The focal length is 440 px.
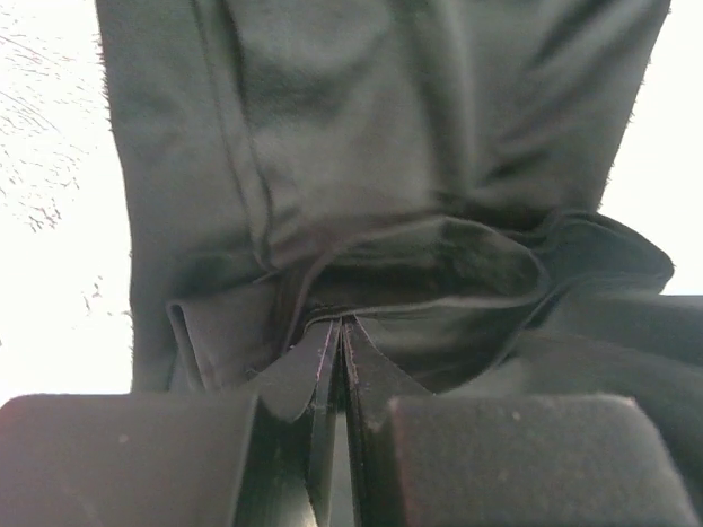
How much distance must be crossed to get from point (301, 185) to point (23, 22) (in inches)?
3.42

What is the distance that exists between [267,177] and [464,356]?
0.370ft

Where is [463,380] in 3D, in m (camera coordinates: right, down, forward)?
(0.049, 0.051, 0.193)

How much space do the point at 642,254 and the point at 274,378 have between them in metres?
0.198

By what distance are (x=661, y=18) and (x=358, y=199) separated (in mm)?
149

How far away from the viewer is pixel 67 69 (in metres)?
0.116

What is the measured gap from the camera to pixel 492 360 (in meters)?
0.197

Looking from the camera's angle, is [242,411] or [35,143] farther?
[35,143]

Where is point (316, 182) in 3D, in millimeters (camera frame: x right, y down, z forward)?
(-12, -29, 157)

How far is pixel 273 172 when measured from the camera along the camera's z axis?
15.0cm

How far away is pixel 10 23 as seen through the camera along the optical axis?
0.353ft

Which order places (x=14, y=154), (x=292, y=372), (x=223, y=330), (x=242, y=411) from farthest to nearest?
(x=223, y=330)
(x=14, y=154)
(x=292, y=372)
(x=242, y=411)

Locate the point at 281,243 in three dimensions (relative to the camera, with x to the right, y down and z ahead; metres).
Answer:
(-0.025, -0.007, 0.159)

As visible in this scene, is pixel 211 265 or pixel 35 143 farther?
pixel 211 265

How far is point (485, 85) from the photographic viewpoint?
17.1cm

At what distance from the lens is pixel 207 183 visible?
14.0 centimetres

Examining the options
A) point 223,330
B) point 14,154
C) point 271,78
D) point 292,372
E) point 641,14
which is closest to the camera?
point 292,372

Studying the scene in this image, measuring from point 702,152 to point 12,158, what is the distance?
279 millimetres

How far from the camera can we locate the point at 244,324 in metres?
0.162

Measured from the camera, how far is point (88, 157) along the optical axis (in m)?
0.125

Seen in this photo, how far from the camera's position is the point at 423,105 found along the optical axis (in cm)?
16.4
